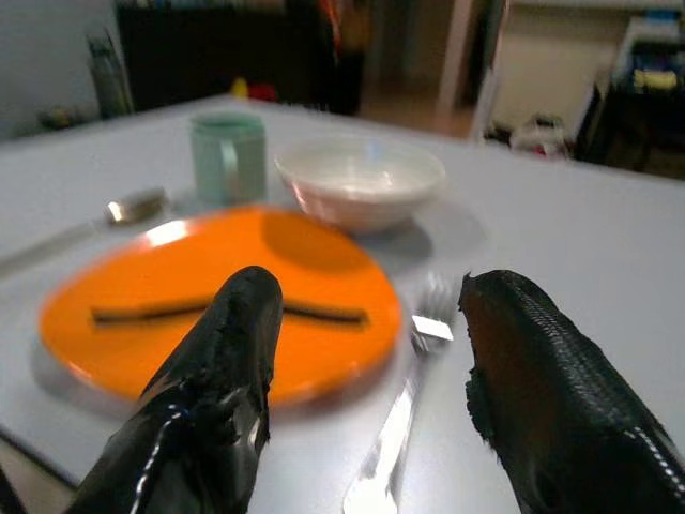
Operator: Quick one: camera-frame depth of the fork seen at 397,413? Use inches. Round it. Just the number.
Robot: 10
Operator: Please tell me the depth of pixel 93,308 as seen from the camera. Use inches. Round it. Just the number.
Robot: 12
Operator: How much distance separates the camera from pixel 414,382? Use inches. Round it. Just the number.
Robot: 11
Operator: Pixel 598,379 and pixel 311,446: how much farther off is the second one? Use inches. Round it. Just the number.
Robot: 7
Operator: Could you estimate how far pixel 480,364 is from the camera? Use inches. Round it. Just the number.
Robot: 4
